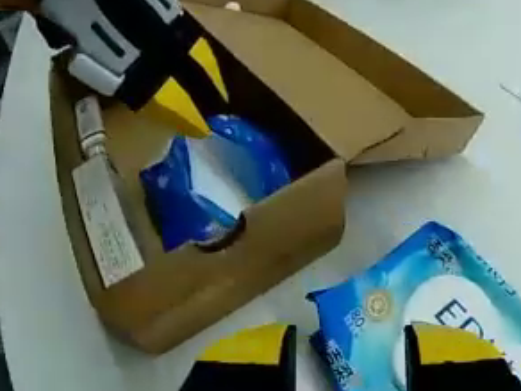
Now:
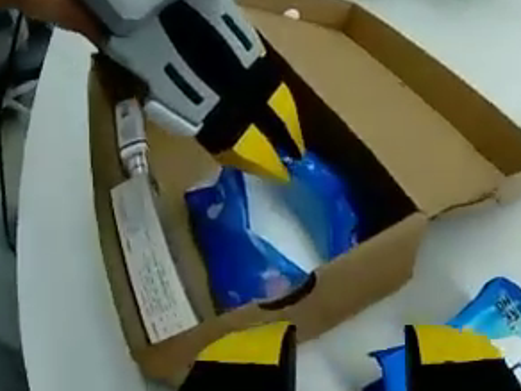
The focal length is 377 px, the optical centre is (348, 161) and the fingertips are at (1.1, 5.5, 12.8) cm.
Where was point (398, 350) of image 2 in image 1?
[332, 291]
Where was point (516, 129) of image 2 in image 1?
[438, 86]
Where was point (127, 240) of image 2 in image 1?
[87, 211]
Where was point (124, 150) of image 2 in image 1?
[84, 141]
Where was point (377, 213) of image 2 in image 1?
[304, 167]
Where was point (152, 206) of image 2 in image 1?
[110, 185]
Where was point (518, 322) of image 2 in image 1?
[452, 262]
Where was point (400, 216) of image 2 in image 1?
[320, 163]
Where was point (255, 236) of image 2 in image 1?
[198, 195]
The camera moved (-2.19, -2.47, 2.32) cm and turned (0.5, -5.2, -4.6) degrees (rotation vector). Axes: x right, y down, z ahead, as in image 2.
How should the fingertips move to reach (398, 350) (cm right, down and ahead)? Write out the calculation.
Same point in image 1: (332, 291)
Lens distortion: too large to triangulate
Depth by eye ≈ 16.8 cm
Right of the camera ≈ 2.5 cm
Down from the camera ≈ 9.4 cm
Offset = (right, down, depth) − fingertips = (2.5, 9.4, 16.8) − (1.1, 5.5, 12.8) = (1.4, 3.9, 4.0) cm
Is that point where the fingertips would close? no
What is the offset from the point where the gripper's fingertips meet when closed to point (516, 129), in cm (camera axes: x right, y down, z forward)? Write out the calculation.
Same point in image 1: (438, 86)
Lens distortion: too large to triangulate
Depth by eye ≈ 29.2 cm
Right of the camera ≈ 14.0 cm
Down from the camera ≈ -2.7 cm
Offset = (right, down, depth) − fingertips = (14.0, -2.7, 29.2) − (1.1, 5.5, 12.8) = (12.9, -8.2, 16.4) cm
Is that point where the fingertips would close? no
